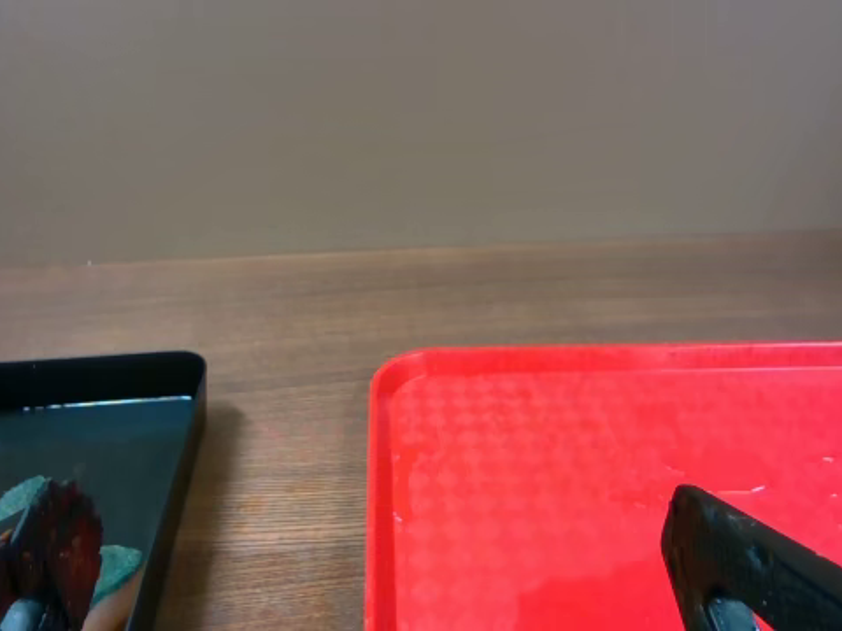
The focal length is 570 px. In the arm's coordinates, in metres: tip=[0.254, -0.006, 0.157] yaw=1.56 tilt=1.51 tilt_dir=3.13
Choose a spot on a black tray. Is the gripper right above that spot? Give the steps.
Black tray: pixel (65, 367)
Spot straight below the gripper: below the image
Offset right in the image ≈ -0.208 m
Offset up in the image ≈ 0.239 m
Image right, in the arm's axes = (cos(yaw), sin(yaw)) = (cos(1.56), sin(1.56)) = (0.011, 1.000)
Image up, in the arm's axes = (-sin(yaw), cos(yaw)) = (-1.000, 0.011)
Move = offset right × image right + offset up × image up = -0.208 × (0.011, 1.000) + 0.239 × (-1.000, 0.011) = (-0.241, -0.205) m
Target = tip + move = (0.254, -0.006) + (-0.241, -0.205) = (0.013, -0.211) m
Length of the move = √((-0.241)² + (-0.205)²) = 0.316 m
Lined up (within 0.02 m)? 0.316 ≥ 0.02, so no
